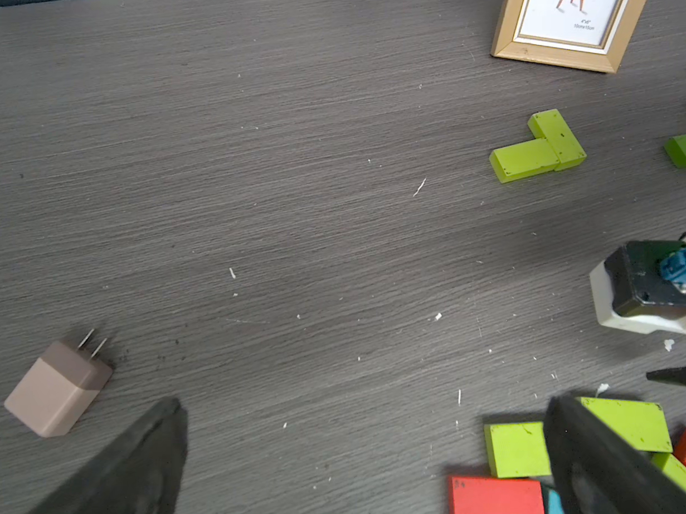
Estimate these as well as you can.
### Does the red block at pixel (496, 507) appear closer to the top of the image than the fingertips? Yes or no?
No.

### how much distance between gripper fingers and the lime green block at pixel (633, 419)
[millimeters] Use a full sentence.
The lime green block at pixel (633, 419) is located 273 mm from the end effector's fingertips.

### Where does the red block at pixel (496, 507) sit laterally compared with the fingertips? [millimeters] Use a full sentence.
The lateral offset of the red block at pixel (496, 507) from the gripper fingertips is 88 mm to the right.

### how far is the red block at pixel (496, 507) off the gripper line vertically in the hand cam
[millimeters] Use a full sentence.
In tool coordinates, the vertical delta from the gripper's pointing axis to the red block at pixel (496, 507) is 181 mm down.

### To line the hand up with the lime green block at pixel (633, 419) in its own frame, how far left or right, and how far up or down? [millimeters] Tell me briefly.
Move 194 mm to the right and 156 mm down.

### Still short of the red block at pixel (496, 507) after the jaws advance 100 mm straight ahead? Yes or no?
No

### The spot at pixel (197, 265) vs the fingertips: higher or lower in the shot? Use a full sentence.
The spot at pixel (197, 265) is higher in the shot.

